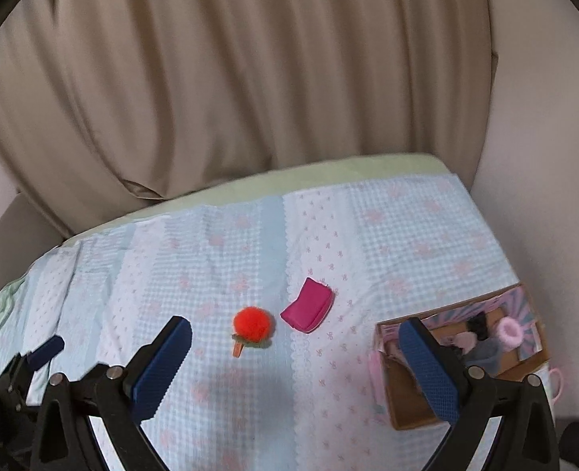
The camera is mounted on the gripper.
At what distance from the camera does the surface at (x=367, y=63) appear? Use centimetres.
I'd say 58.5 centimetres.
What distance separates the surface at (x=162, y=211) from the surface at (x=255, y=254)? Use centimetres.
Just about 46.1 centimetres.
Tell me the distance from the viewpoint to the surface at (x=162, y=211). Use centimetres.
It's about 80.9 centimetres away.
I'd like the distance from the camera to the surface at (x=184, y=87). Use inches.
I'd estimate 23.1 inches.
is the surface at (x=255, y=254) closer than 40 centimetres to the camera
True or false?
false
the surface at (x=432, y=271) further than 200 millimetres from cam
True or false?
true
